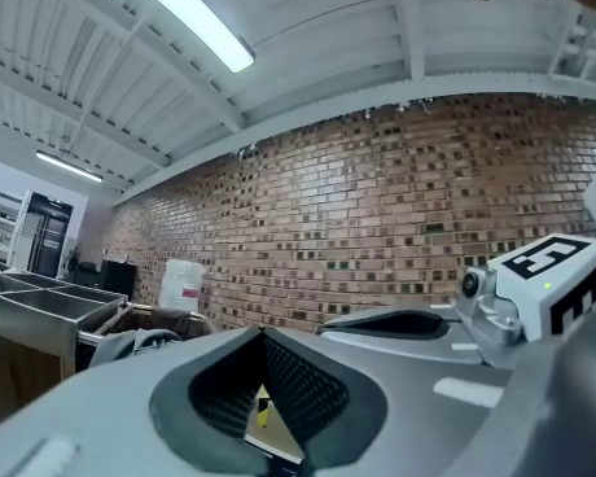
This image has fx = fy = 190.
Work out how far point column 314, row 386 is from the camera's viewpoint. 7.0 centimetres.
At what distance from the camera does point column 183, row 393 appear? Somewhere near 4.7 centimetres.
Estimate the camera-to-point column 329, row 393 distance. That's 6.3 centimetres.
